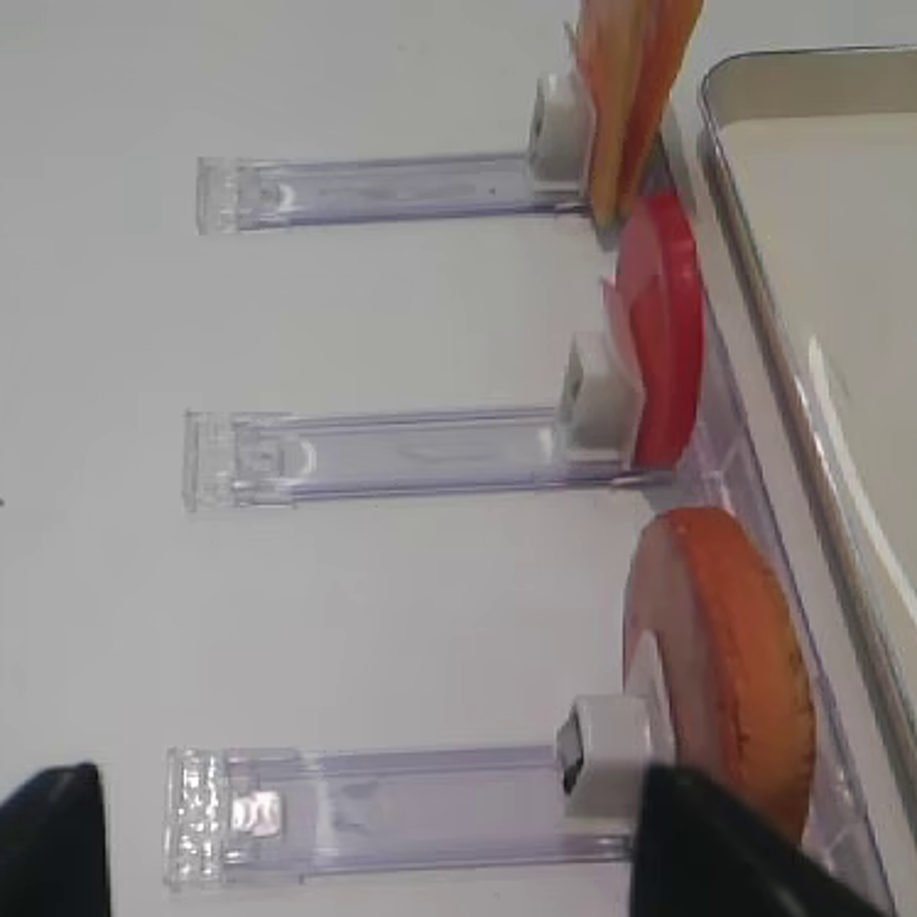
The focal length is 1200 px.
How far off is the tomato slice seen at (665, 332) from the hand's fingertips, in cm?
25.5cm
